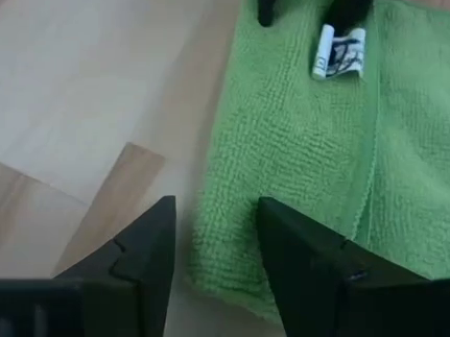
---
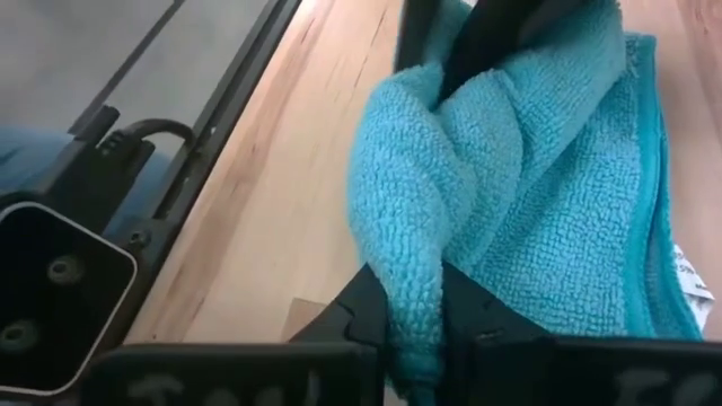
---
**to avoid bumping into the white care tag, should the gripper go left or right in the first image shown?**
Left

